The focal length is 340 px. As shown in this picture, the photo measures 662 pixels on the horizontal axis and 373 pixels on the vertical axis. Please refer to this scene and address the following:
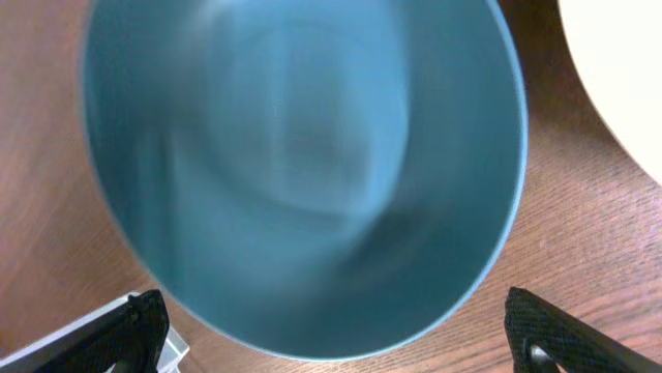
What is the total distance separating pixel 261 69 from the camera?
176 mm

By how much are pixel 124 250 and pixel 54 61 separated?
0.145 meters

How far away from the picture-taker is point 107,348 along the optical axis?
0.071 metres

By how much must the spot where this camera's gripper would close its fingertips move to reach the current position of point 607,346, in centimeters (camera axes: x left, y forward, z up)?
(-5.3, -3.1, 0.4)

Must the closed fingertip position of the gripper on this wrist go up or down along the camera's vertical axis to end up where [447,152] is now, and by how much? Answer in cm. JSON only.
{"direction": "up", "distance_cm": 4.9}

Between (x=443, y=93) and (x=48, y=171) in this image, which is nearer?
(x=443, y=93)

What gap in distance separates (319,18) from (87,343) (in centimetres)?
14.9

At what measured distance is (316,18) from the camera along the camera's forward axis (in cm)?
15.8

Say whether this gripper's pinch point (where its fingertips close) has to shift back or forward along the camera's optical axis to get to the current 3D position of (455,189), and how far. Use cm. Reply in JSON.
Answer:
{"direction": "forward", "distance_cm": 5.5}

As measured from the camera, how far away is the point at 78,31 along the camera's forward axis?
217 millimetres

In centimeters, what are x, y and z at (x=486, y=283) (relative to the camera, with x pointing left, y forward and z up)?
(-8.1, 17.0, -5.0)

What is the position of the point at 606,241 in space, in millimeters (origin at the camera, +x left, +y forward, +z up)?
(-122, 145, -25)

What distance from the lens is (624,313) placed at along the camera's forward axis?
0.151 meters

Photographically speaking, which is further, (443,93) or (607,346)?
(443,93)

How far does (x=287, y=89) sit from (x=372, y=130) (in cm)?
5.0

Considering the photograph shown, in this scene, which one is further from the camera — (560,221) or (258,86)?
(258,86)

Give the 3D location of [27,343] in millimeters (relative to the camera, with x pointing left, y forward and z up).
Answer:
(337, 373, -177)

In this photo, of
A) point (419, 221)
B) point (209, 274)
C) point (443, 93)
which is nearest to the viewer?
point (443, 93)

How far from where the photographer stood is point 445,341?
0.616 ft

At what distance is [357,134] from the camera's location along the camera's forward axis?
170mm

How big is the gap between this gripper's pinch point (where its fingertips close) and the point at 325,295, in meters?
0.095

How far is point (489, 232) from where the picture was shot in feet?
0.440

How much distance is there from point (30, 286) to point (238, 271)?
0.293m

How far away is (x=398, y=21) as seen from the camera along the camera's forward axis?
14.6 cm

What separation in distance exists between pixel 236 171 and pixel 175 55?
70 millimetres

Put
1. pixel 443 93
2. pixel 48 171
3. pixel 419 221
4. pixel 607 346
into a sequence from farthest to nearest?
1. pixel 48 171
2. pixel 419 221
3. pixel 443 93
4. pixel 607 346
